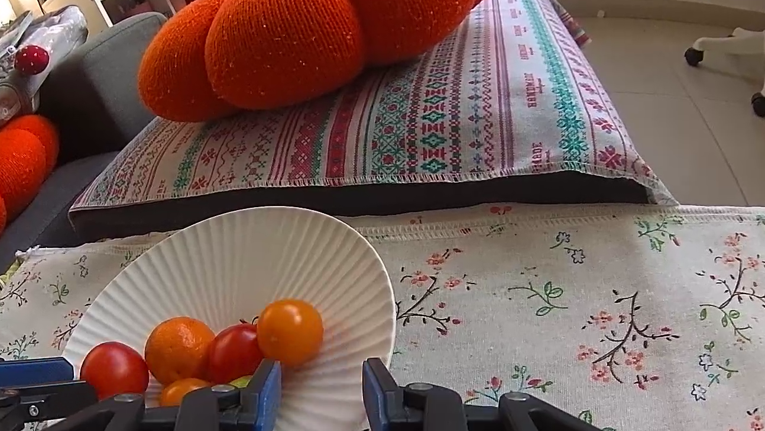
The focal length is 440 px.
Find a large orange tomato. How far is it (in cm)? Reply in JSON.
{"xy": [290, 332], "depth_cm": 20.6}
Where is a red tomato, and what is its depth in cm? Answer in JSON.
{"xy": [114, 370], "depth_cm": 21.2}
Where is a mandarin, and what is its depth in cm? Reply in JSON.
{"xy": [179, 350], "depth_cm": 22.9}
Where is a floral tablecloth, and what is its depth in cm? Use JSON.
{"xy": [589, 326], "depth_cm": 19.7}
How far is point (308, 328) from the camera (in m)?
0.208
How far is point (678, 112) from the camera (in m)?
0.770
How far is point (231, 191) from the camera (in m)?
0.338
